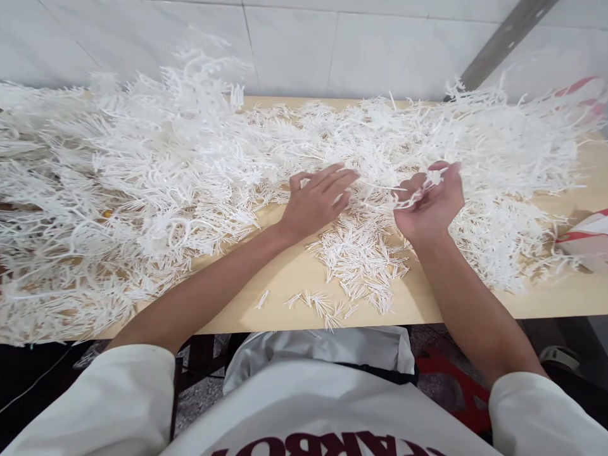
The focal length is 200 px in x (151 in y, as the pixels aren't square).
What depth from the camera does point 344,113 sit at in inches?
16.41

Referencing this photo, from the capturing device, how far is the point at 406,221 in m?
0.282

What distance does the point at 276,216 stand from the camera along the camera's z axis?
352mm

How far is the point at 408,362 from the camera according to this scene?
347mm

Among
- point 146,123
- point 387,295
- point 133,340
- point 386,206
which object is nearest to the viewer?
point 133,340

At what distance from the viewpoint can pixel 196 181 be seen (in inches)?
9.95

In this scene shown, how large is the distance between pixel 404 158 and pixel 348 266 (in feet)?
0.934

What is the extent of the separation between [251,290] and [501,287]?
0.395 m

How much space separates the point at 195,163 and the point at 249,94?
359mm

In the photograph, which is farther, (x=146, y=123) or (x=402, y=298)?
(x=402, y=298)

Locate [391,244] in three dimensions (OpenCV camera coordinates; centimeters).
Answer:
(14.7, 3.6, 32.9)

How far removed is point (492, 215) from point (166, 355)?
524 mm

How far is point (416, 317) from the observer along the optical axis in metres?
0.291

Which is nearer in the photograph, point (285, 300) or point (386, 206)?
point (285, 300)

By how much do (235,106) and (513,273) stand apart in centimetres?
52.3

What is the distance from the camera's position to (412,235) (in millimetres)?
274

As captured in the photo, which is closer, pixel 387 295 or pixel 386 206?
pixel 387 295

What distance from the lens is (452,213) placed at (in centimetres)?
23.4

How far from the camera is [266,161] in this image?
305 mm

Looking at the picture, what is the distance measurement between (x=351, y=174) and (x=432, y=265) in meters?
0.204

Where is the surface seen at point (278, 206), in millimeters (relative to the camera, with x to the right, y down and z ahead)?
(-45, -51, 356)

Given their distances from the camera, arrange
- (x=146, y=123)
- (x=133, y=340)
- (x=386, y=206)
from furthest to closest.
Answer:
(x=386, y=206) > (x=146, y=123) > (x=133, y=340)

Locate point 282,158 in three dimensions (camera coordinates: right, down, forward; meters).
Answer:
(-0.033, -0.147, 0.321)
